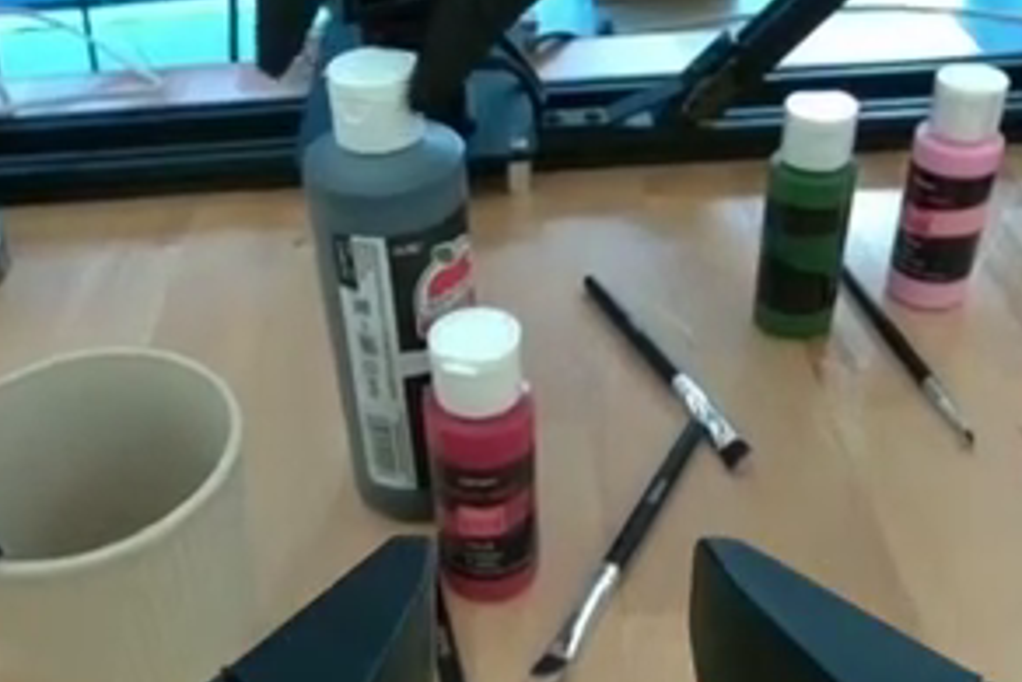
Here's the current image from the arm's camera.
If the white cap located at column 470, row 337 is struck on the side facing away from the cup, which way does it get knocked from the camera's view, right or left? left
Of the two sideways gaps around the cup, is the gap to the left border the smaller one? yes
